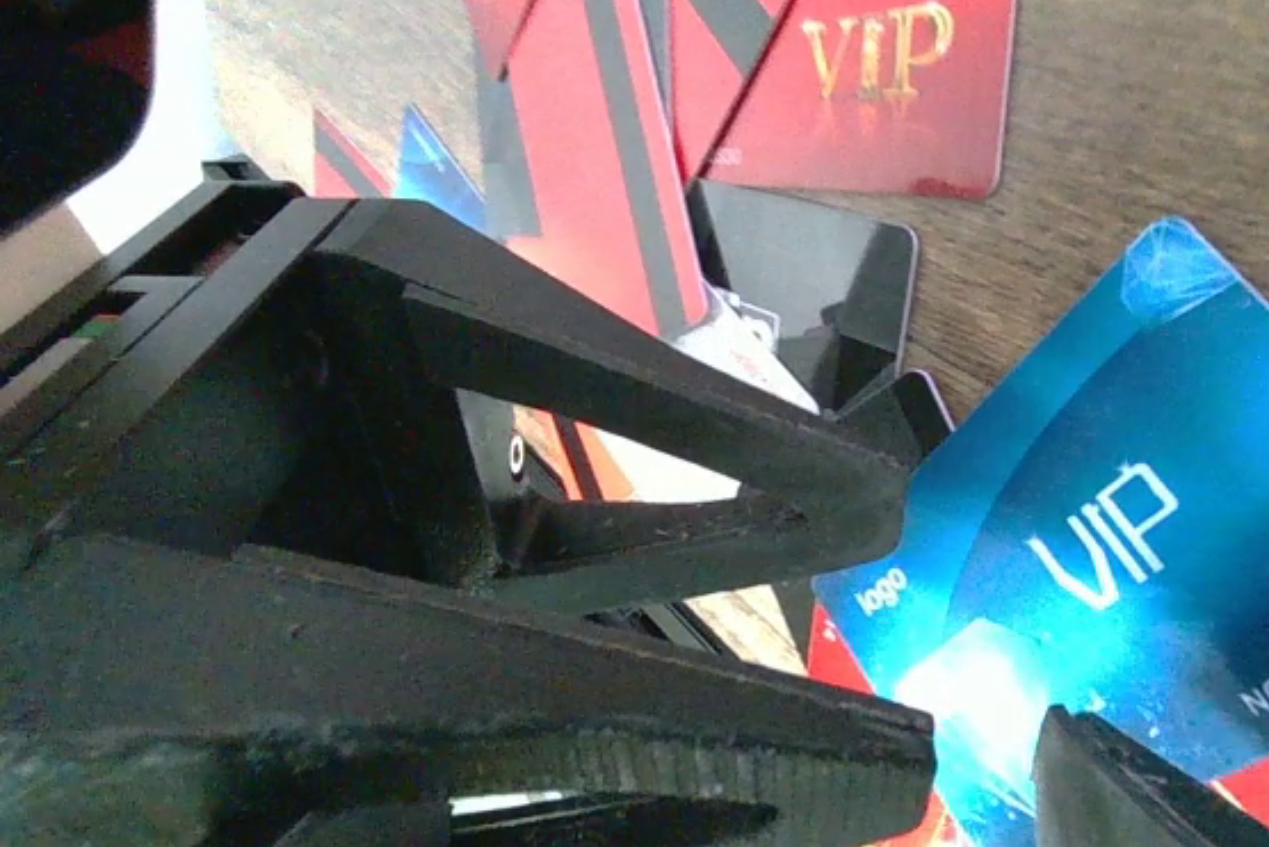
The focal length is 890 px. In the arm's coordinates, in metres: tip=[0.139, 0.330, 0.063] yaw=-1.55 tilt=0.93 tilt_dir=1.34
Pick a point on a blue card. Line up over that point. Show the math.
Blue card: pixel (1174, 535)
Spot straight below the gripper: (740, 766)
Error right in the picture ≈ 0.018 m
Error up in the picture ≈ 0.022 m
Picture right, in the arm's axes = (cos(yaw), sin(yaw)) = (cos(-1.55), sin(-1.55)) = (0.021, -1.000)
Picture up, in the arm's axes = (-sin(yaw), cos(yaw)) = (1.000, 0.021)
Move = error right × picture right + error up × picture up = 0.018 × (0.021, -1.000) + 0.022 × (1.000, 0.021) = (0.022, -0.018) m
Goal = tip + move = (0.139, 0.330) + (0.022, -0.018) = (0.161, 0.312) m
Length of the move = √(0.022² + (-0.018)²) = 0.028 m
Lined up before the move (within 0.02 m)? 0.028 ≥ 0.02, so no
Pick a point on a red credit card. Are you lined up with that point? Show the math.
Red credit card: pixel (879, 85)
Spot straight below the gripper: (740, 766)
Error right in the picture ≈ -0.030 m, ignoring height (the point only appears right of the landing spot because of the viewpoint)
Error up in the picture ≈ 0.077 m
Picture right, in the arm's axes = (cos(yaw), sin(yaw)) = (cos(-1.55), sin(-1.55)) = (0.021, -1.000)
Picture up, in the arm's axes = (-sin(yaw), cos(yaw)) = (1.000, 0.021)
Move = error right × picture right + error up × picture up = -0.030 × (0.021, -1.000) + 0.077 × (1.000, 0.021) = (0.076, 0.032) m
Goal = tip + move = (0.139, 0.330) + (0.076, 0.032) = (0.215, 0.362) m
Length of the move = √(0.076² + 0.032²) = 0.082 m
Lined up (within 0.02 m)? 0.082 ≥ 0.02, so no
